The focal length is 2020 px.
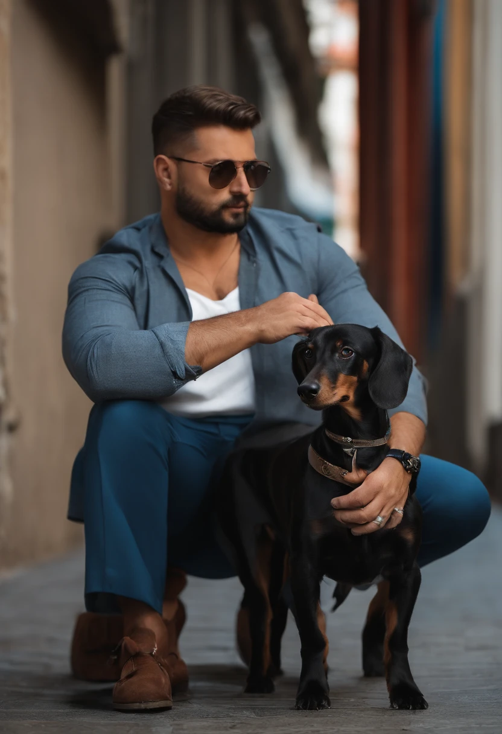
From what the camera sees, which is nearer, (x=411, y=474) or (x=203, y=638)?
(x=411, y=474)

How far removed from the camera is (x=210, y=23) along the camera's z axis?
2048cm

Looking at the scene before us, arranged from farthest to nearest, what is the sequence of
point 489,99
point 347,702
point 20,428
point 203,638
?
point 489,99, point 20,428, point 203,638, point 347,702

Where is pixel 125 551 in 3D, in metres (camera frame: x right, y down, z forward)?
(-0.28, 0.41, 4.55)

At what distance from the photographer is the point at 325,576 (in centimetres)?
434

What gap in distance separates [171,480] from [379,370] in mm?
1087

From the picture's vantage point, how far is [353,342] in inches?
166

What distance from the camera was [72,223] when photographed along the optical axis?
1244 cm

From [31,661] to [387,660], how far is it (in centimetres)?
188

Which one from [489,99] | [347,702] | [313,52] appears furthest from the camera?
[313,52]

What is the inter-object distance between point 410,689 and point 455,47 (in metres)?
19.9

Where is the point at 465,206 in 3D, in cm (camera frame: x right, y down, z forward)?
(233, -174, 2199)

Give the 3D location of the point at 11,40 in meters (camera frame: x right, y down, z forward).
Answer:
(-1.17, -1.59, 9.86)

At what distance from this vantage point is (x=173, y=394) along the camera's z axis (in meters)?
5.12

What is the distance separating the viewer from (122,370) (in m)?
4.66

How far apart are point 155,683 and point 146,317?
1380 millimetres

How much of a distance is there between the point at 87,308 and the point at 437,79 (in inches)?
969

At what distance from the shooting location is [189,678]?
207 inches

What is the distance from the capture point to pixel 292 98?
33.7 m

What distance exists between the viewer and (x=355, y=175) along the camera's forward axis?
68.9 meters

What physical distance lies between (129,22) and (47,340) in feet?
9.54

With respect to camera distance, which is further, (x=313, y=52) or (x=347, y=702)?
(x=313, y=52)
